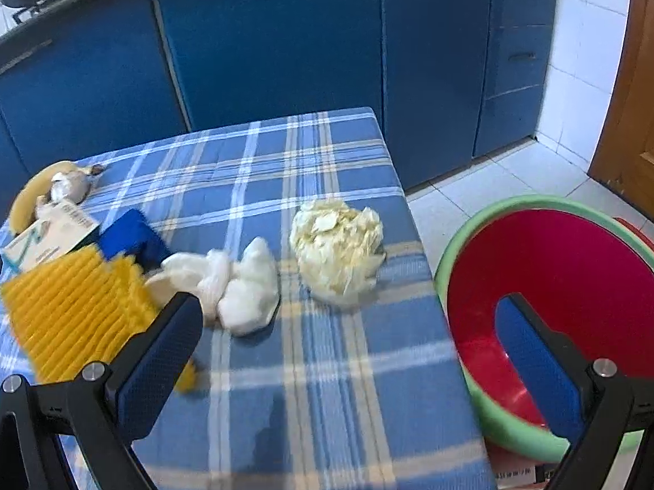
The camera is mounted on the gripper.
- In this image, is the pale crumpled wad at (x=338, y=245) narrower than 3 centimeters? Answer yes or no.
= no
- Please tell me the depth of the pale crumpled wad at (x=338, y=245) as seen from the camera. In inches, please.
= 8
